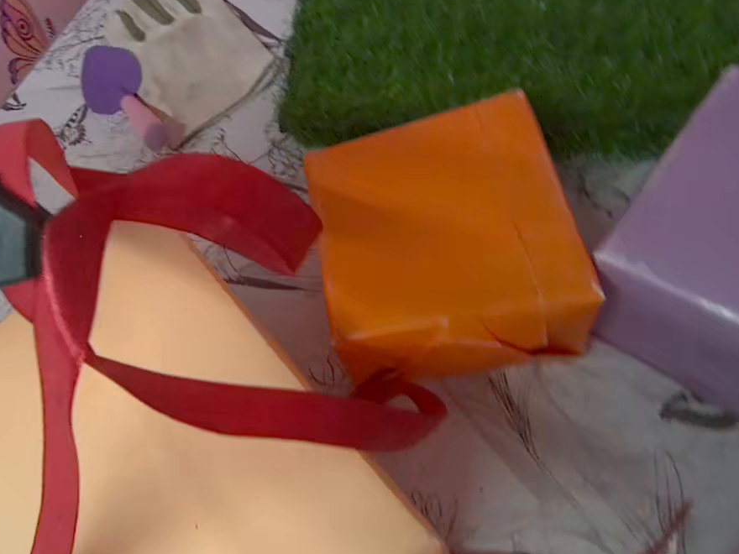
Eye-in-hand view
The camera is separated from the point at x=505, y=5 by 0.468 meters.
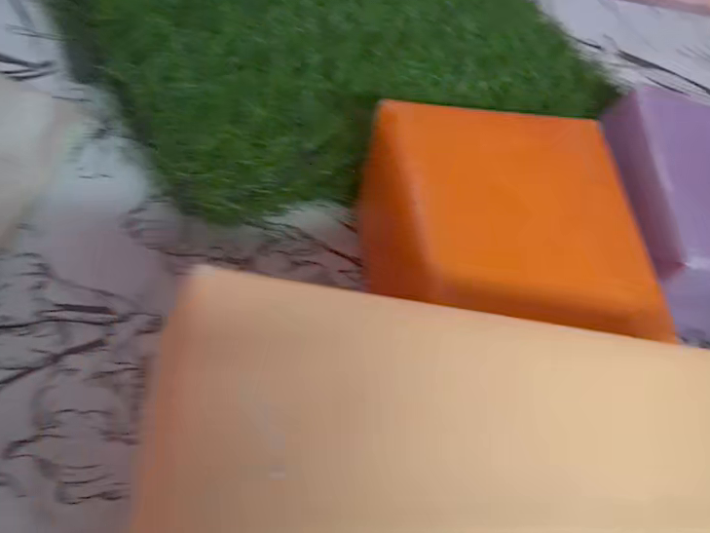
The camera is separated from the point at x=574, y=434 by 0.231 meters.
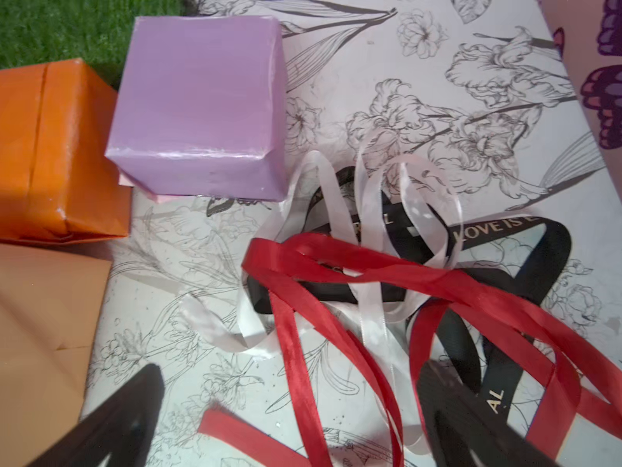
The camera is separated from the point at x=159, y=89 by 0.203 meters.
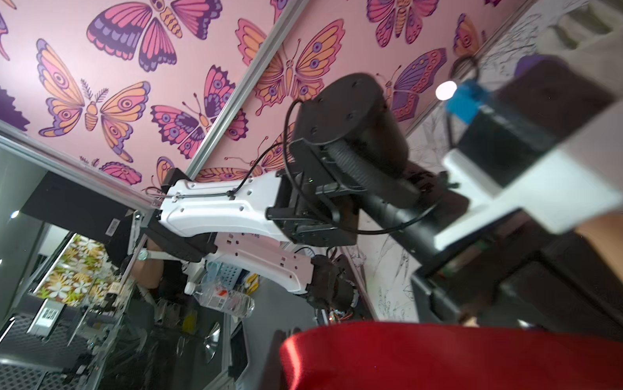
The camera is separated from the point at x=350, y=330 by 0.083 meters.
